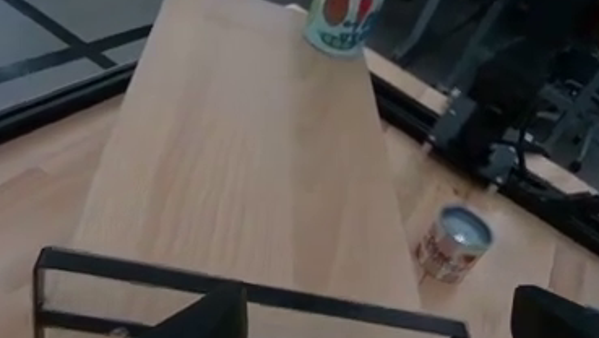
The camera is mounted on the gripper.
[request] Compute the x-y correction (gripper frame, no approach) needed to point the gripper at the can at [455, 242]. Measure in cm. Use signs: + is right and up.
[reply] (+10.6, -15.0)
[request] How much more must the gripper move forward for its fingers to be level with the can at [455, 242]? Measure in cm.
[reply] 40.5
